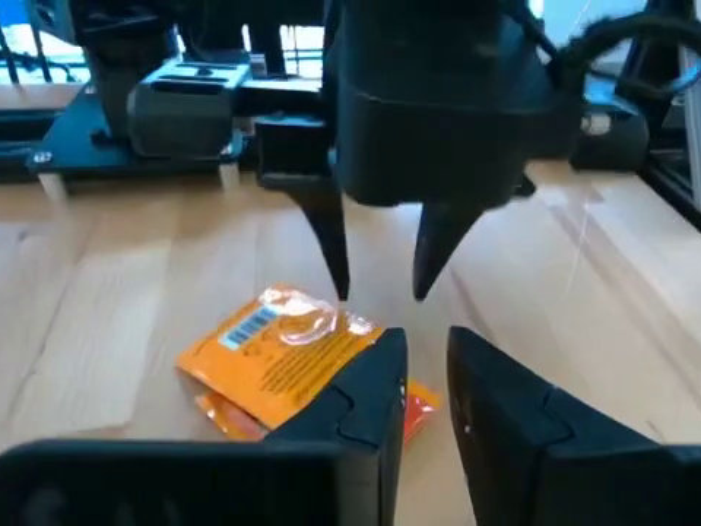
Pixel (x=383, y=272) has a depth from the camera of 25.4cm.
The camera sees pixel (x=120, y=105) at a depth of 30.4cm.
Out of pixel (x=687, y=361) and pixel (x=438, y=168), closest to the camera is pixel (x=438, y=168).
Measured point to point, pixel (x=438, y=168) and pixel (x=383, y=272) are 14.3cm apart.
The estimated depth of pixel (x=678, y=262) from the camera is 25.9cm.
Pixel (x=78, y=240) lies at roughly 27.6cm from the camera.
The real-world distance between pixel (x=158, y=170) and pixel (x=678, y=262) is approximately 31.9cm.
